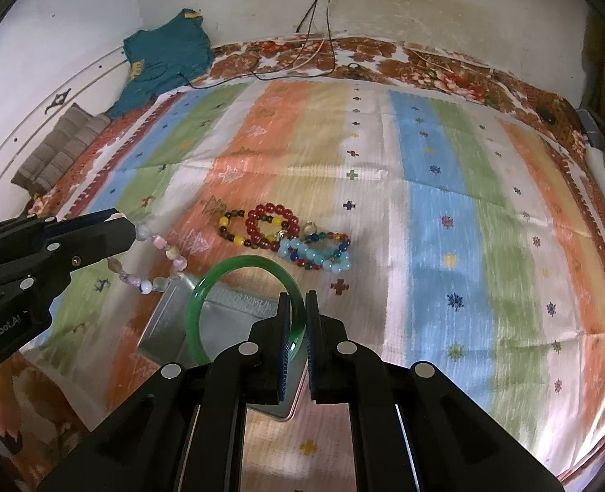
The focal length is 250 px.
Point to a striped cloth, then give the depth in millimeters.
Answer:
[443,203], 315 millimeters

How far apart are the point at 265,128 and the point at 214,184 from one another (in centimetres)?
16.8

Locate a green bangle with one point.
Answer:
[205,284]

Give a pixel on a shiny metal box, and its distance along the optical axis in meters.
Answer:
[172,321], 0.207 meters

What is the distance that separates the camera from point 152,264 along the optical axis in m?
0.283

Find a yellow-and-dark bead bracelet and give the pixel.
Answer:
(229, 230)

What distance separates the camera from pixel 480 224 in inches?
11.63

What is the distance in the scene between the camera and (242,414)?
0.056 m

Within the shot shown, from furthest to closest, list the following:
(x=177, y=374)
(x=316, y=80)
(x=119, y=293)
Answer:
(x=316, y=80) > (x=119, y=293) > (x=177, y=374)

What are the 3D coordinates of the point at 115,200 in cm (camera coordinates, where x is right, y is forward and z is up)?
(-36.1, 37.4, 8.5)

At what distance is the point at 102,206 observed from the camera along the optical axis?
14.57 inches

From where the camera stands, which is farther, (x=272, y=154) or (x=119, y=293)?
(x=272, y=154)

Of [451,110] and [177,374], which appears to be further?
[451,110]

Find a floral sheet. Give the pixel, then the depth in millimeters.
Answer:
[464,78], 560 millimeters

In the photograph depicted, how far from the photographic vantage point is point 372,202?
1.067ft

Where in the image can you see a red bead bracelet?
(271, 225)

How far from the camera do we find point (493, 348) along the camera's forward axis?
20.4 centimetres

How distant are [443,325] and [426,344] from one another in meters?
0.032

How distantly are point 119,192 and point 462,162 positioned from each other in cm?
65.8

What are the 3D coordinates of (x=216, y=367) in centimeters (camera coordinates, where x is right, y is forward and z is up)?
(-2.6, 6.7, -3.8)

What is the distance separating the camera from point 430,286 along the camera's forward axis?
10.08 inches

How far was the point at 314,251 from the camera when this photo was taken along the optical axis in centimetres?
29.2

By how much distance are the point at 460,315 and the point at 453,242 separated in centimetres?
10.1
